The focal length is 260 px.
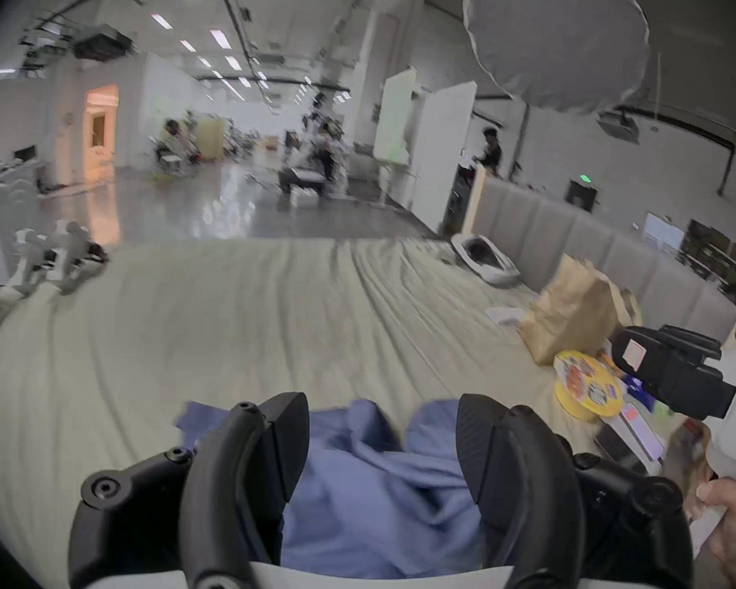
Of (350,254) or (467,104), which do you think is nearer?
(350,254)

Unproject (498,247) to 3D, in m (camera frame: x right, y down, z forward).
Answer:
(0.543, -0.193, 0.998)

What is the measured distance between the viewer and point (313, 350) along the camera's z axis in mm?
420

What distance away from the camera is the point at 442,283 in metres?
0.71

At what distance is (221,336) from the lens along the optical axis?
40.1cm

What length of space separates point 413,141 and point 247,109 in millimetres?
4457

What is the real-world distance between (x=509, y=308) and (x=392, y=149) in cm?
352.1

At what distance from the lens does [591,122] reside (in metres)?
3.97

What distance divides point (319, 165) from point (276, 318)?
4011mm

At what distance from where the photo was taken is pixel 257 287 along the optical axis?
0.55 m

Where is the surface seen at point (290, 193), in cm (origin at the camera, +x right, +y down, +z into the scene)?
(-109.3, -139.2, 341.4)

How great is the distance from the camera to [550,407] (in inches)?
14.54

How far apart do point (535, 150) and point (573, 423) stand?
326.06 inches

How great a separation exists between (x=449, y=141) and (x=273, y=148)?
4702 millimetres

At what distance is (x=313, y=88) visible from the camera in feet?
16.62

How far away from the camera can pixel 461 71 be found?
5.15 m

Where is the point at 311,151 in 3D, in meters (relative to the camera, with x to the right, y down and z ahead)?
(-0.843, -2.057, 3.406)

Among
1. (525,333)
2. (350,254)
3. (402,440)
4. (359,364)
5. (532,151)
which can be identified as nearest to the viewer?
(402,440)

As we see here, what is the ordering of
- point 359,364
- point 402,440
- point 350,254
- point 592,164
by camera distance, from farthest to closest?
1. point 592,164
2. point 350,254
3. point 359,364
4. point 402,440

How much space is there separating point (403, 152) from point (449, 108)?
38.65 inches

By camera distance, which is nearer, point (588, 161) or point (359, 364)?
point (359, 364)

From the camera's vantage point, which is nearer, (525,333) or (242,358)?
(242,358)

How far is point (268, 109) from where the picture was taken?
16.564ft
